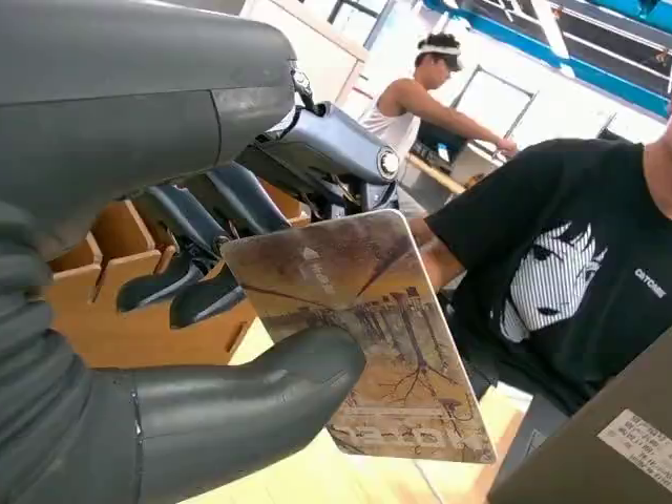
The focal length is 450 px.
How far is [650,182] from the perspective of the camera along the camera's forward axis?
67.9 centimetres

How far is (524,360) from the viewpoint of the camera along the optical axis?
76.0 cm

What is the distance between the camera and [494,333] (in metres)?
0.770

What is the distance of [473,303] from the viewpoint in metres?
0.796

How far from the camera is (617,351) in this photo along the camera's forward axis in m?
0.723

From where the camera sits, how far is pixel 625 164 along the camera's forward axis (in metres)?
0.700

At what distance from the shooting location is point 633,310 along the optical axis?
705 millimetres

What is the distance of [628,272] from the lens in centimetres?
69.8
